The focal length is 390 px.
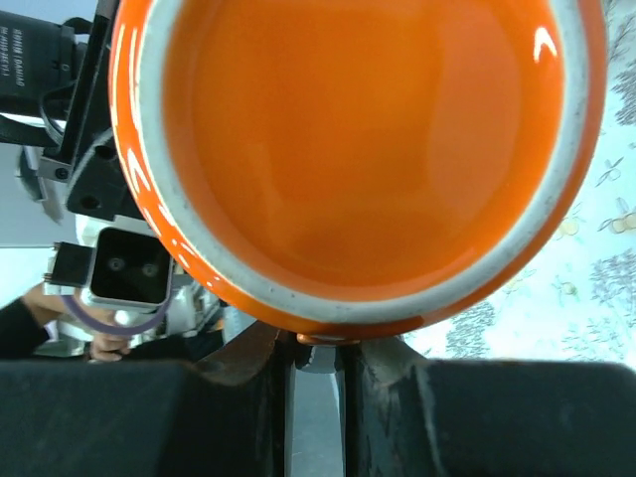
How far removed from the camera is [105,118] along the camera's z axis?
0.565 ft

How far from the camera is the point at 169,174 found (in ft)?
0.265

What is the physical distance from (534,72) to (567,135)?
0.015 m

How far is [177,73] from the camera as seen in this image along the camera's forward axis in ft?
0.262

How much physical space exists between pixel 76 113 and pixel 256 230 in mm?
144

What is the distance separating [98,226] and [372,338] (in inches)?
7.46

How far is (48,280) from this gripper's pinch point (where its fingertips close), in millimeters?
152

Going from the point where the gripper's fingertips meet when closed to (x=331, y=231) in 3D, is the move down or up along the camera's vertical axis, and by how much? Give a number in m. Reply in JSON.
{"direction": "up", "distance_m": 0.022}

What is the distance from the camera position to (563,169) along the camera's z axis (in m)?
0.082

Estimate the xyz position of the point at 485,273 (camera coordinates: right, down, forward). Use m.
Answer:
(0.036, 0.007, 0.086)

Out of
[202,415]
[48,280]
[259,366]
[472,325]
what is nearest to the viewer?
[202,415]

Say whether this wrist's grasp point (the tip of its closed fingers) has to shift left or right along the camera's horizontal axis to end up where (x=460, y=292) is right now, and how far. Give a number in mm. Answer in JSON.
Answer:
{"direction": "right", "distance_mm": 33}

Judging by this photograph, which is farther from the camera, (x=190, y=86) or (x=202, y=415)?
(x=190, y=86)

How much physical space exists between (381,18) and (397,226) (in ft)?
0.152

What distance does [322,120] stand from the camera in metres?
0.090

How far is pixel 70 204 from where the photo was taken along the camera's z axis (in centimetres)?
17.7

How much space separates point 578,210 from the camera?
0.262m

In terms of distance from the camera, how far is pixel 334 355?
11.0 centimetres

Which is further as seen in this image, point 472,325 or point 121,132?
point 472,325

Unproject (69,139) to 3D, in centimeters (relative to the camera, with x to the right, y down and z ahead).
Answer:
(-12.0, -4.9, 18.2)

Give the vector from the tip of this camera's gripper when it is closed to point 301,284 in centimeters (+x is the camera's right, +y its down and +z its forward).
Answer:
(-0.3, -1.0, -6.2)

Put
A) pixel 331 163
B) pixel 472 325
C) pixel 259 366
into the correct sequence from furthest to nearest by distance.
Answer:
pixel 472 325 > pixel 331 163 > pixel 259 366

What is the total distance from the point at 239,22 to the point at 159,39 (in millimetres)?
18

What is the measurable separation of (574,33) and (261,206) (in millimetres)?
74

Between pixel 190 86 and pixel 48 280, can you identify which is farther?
pixel 48 280

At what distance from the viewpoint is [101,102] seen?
6.67 inches

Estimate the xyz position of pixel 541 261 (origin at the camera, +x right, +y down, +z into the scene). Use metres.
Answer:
(0.161, 0.014, 0.284)
